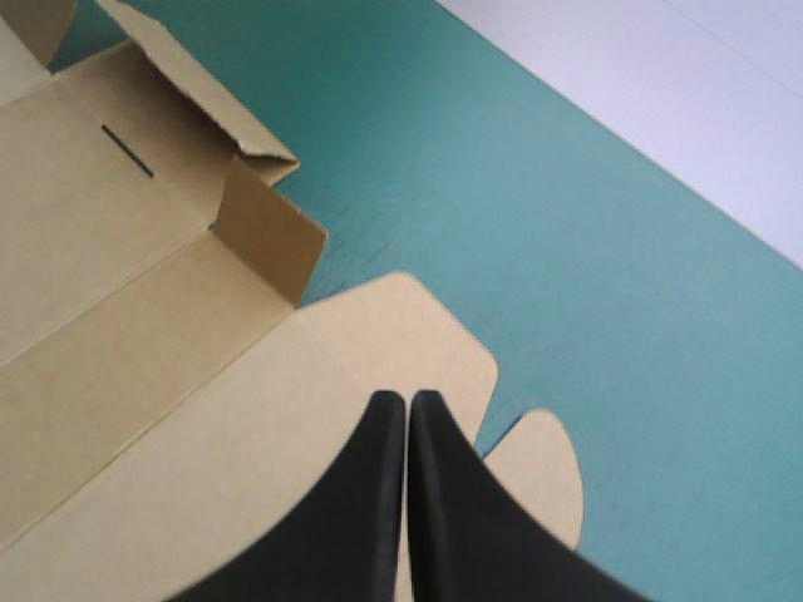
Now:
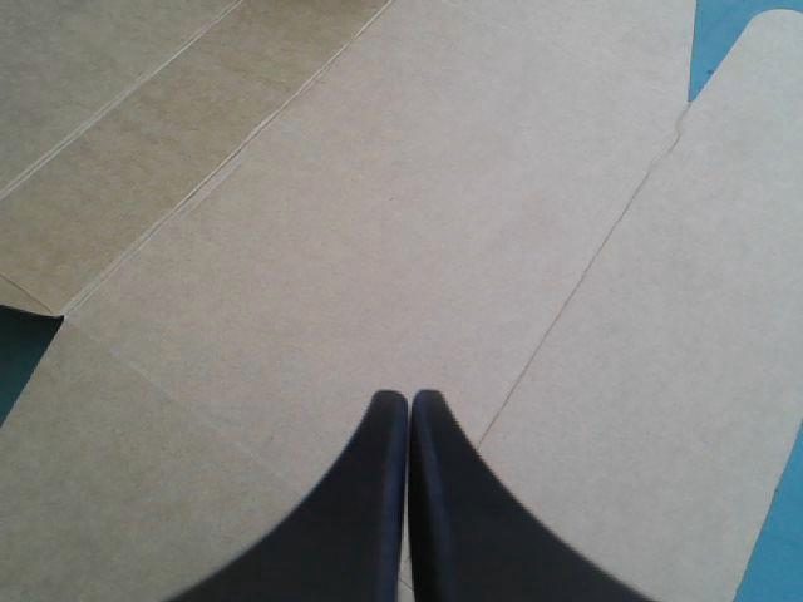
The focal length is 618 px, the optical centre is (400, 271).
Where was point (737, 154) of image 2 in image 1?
hidden
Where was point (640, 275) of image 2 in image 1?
out of view
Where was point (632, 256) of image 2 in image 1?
out of view
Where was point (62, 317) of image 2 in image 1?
out of view
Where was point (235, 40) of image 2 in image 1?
[128, 328]
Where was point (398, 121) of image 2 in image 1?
[246, 459]
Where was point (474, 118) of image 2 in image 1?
[305, 471]
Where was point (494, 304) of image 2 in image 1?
out of view
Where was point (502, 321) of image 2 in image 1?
out of view
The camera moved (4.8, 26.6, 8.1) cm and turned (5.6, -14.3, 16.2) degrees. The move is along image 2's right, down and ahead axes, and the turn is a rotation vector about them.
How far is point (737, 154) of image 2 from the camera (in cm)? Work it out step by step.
Same point in image 1: hidden, so can't triangulate
Depth: about 31.6 cm
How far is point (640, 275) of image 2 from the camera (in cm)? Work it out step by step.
Same point in image 1: out of view, so can't triangulate
Depth: about 28.4 cm
